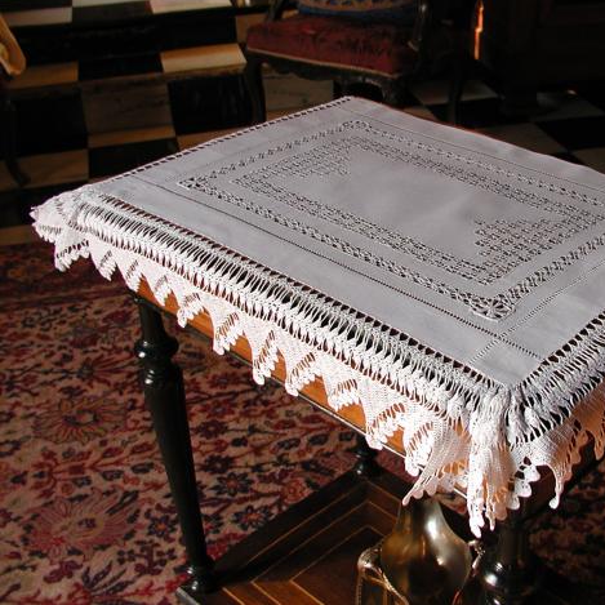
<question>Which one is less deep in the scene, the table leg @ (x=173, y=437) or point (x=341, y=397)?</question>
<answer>point (x=341, y=397)</answer>
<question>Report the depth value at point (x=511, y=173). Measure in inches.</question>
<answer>72.7 in</answer>
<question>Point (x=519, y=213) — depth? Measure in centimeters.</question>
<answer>172.9 cm</answer>
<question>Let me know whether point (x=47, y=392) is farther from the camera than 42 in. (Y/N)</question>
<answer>Y</answer>
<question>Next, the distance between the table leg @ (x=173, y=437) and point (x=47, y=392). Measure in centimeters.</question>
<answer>81.7 cm</answer>
